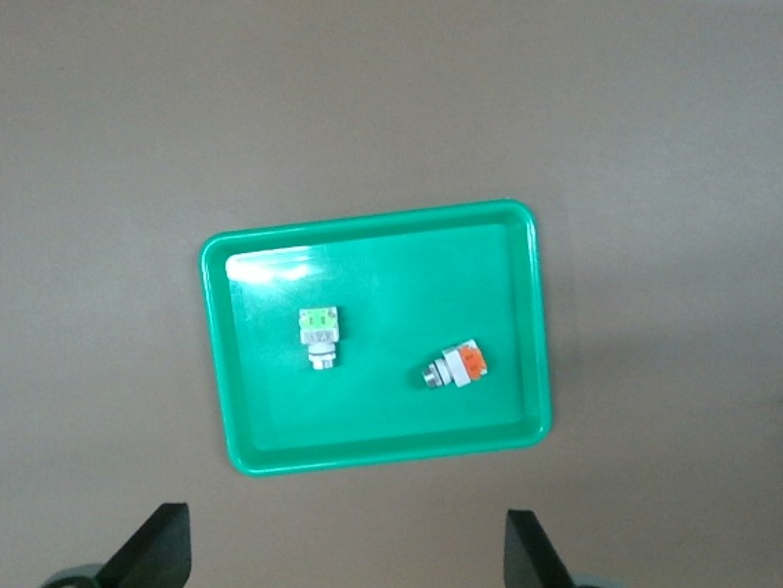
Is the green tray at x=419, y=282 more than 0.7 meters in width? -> no
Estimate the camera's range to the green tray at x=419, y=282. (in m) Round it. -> It's 0.56 meters away.
